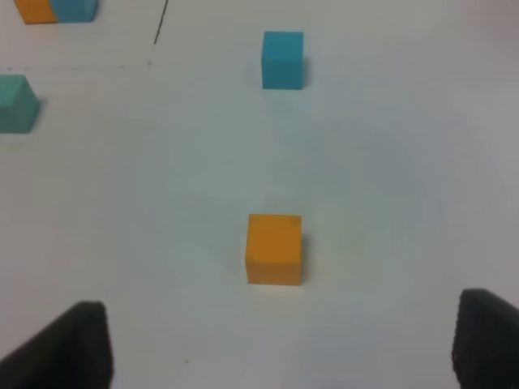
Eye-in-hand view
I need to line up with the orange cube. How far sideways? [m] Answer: right: 0.013
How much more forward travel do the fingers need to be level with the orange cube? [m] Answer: 0.214
